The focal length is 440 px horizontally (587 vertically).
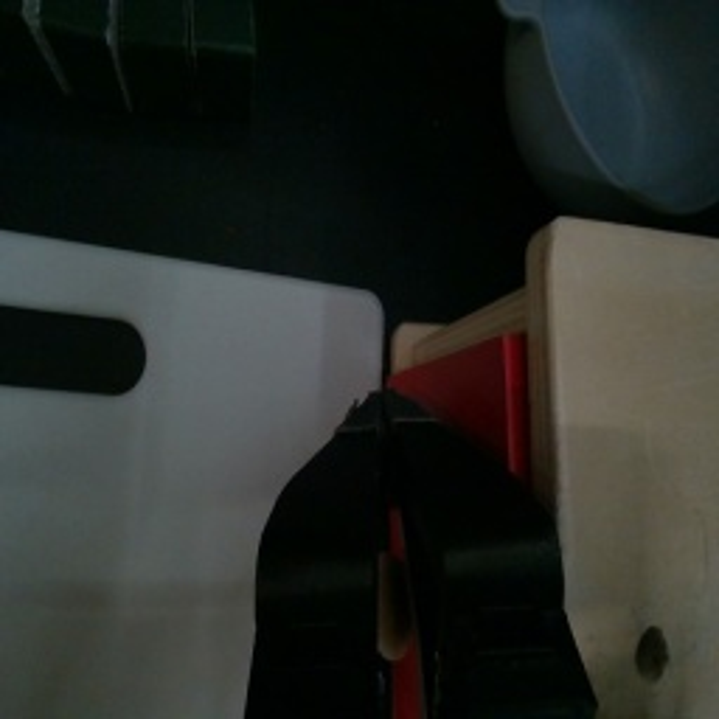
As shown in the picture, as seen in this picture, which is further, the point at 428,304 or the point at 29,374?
the point at 428,304

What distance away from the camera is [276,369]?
0.197m

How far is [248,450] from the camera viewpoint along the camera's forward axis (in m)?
0.189

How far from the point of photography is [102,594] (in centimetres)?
16.9

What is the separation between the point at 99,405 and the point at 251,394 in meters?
0.060

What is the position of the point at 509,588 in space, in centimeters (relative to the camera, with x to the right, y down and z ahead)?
(2.4, 2.8, 7.1)

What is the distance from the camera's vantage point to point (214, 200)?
0.652 ft

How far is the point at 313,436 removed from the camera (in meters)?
0.197

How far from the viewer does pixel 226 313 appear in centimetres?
19.3

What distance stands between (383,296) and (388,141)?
6.2 cm

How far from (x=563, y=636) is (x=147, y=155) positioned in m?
0.203

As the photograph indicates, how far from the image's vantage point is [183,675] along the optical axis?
0.568 ft

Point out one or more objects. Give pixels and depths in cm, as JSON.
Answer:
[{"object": "tabletop", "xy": [310, 169], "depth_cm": 21.3}]

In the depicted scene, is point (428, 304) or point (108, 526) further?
point (428, 304)

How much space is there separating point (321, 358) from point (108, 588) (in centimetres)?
11.0

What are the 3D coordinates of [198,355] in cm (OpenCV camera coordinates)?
(-6.9, -0.1, 18.9)

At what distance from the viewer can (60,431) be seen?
0.172m
